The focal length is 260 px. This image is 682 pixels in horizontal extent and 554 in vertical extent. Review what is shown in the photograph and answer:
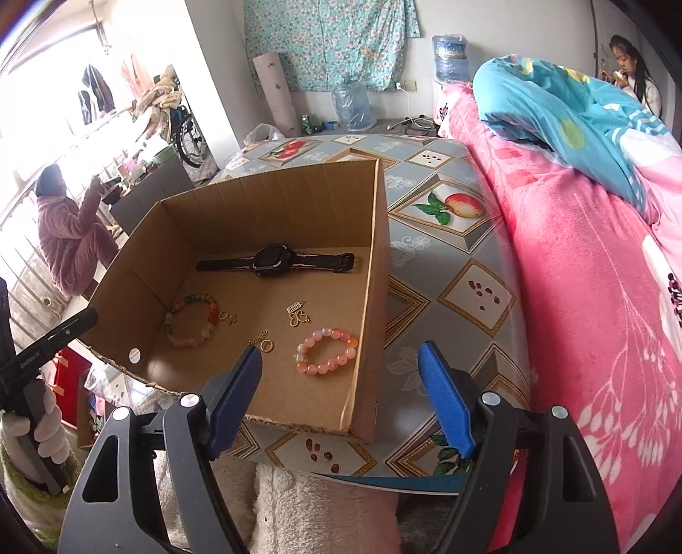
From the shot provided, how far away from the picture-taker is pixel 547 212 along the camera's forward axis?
242 millimetres

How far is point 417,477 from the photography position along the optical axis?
0.15m

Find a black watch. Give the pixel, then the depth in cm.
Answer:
(273, 260), 30.3 cm

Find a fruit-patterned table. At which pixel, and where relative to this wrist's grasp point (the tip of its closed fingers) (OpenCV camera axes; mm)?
(452,256), offset (126, -65, 143)

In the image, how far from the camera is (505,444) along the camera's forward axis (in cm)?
4.9

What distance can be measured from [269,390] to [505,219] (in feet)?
1.23

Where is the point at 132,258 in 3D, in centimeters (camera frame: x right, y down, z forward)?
(-25.6, -2.9, 25.3)

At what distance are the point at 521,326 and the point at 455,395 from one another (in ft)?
0.66

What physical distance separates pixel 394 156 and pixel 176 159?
57.70 inches

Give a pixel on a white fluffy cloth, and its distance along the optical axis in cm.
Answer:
[324, 503], 16.6 cm

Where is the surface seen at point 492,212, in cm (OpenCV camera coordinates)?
(21.8, -9.7, 31.4)

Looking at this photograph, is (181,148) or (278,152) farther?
(181,148)

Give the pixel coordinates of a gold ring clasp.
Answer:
[264,343]

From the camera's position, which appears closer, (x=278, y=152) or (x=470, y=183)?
(x=470, y=183)

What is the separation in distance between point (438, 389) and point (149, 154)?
195.8 cm

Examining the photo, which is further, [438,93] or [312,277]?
[438,93]

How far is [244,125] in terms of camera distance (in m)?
1.67

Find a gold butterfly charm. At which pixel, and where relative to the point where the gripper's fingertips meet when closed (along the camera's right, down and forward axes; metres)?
(299, 315), offset (-0.042, -0.001, 0.141)

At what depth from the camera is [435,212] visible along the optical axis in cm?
32.2

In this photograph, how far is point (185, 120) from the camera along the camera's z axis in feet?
5.33

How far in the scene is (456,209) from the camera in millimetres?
317

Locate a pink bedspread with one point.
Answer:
(588,264)

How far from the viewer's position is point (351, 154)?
1.564ft
